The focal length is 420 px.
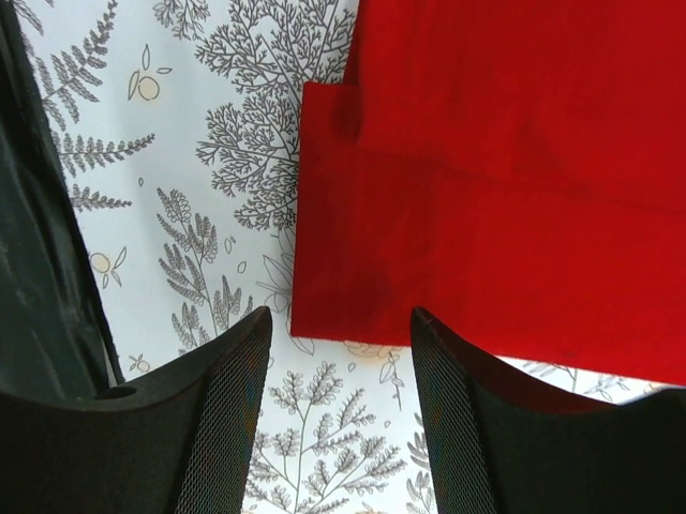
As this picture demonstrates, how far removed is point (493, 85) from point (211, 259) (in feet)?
0.394

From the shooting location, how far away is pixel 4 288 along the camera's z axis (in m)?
0.176

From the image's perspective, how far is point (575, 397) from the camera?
76 mm

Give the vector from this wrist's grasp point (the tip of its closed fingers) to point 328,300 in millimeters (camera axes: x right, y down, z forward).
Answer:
(-4, -4, 16)

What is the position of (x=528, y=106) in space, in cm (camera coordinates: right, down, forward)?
(6.0, -5.0, 13.5)

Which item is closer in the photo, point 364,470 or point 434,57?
point 434,57

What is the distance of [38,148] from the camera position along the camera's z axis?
0.153 metres

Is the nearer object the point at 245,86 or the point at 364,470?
the point at 245,86

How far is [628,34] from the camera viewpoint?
0.130 m

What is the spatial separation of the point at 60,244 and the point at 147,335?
2.00 inches

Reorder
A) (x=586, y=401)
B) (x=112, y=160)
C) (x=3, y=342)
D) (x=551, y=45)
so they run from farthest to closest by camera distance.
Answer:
(x=3, y=342) > (x=112, y=160) > (x=551, y=45) > (x=586, y=401)

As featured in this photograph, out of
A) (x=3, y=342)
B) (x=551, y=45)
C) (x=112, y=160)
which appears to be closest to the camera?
(x=551, y=45)

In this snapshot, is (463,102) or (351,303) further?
(351,303)

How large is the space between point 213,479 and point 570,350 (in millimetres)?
150

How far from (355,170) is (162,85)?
0.236 ft

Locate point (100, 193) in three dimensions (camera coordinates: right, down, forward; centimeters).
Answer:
(-9.2, -2.6, 15.8)

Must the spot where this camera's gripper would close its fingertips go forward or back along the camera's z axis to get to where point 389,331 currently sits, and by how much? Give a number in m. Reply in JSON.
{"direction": "forward", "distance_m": 0.022}

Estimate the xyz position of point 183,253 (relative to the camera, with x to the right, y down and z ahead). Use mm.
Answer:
(-64, -3, 167)

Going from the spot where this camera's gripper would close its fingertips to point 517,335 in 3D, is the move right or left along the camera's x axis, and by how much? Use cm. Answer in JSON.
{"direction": "right", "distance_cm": 7.2}

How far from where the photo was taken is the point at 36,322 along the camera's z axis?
7.18 inches

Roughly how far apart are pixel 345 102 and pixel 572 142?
78mm

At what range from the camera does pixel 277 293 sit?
0.174 meters

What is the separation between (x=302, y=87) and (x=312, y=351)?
4.25 inches

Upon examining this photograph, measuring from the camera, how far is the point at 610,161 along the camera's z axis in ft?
0.471

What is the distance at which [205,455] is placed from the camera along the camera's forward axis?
0.078 m

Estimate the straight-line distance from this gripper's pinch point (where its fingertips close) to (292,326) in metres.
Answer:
0.028

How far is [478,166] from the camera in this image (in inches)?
5.63
